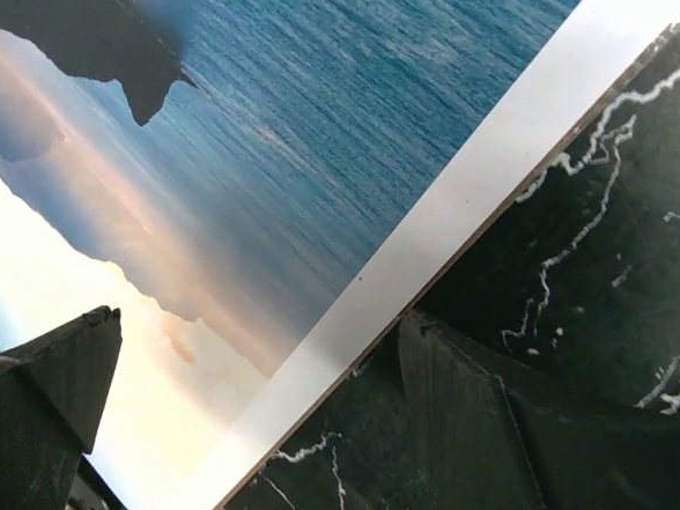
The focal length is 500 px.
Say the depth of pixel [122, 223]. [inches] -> 7.5 inches
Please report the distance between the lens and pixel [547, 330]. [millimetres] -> 140 millimetres
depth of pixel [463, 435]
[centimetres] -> 10.2 centimetres
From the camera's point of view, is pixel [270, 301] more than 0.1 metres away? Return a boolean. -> true
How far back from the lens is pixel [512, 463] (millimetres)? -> 81 millimetres
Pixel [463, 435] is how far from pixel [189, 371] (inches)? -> 5.1 inches
